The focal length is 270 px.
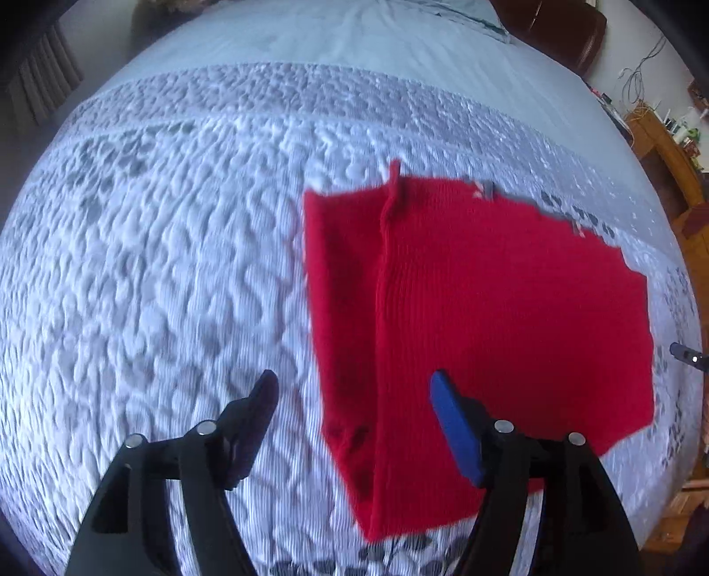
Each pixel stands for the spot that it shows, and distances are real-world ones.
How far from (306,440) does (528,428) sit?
16.8 cm

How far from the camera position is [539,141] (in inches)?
12.54

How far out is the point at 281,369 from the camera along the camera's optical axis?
0.527ft

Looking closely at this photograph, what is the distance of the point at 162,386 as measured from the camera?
13.7cm

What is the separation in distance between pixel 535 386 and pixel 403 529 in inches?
5.79

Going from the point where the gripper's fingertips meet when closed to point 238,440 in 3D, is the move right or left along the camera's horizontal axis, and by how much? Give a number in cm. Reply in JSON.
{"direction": "left", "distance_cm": 3.5}

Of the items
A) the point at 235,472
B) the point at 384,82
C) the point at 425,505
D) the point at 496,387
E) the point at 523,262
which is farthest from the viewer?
the point at 384,82

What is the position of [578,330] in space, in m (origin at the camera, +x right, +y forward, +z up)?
(0.225, 0.203, -0.029)

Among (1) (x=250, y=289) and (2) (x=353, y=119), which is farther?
(2) (x=353, y=119)

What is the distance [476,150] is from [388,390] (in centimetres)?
29.3

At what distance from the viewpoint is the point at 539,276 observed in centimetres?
22.0

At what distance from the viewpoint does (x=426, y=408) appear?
0.156 meters

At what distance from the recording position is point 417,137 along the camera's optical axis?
0.827 feet

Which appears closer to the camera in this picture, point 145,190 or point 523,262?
point 145,190

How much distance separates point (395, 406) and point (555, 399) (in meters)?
0.153

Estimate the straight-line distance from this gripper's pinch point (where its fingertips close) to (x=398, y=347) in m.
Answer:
0.046

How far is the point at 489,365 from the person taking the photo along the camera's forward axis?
17.5cm

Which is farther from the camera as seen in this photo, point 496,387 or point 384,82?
point 384,82

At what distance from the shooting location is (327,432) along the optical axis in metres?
0.145

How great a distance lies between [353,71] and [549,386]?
0.441 m

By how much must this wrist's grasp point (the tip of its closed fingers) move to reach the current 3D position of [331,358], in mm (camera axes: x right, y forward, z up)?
(-13, 26, 2)

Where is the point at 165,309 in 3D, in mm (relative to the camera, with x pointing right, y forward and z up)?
(-128, 153, -6)

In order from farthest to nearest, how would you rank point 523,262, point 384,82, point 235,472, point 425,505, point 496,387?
1. point 384,82
2. point 523,262
3. point 496,387
4. point 425,505
5. point 235,472

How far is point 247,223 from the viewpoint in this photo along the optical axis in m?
0.183

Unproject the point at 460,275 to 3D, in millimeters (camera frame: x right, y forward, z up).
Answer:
(82, 197, 20)

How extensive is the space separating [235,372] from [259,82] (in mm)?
334

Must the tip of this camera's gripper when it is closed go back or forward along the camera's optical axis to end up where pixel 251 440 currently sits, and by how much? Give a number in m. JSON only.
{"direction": "back", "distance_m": 0.051}
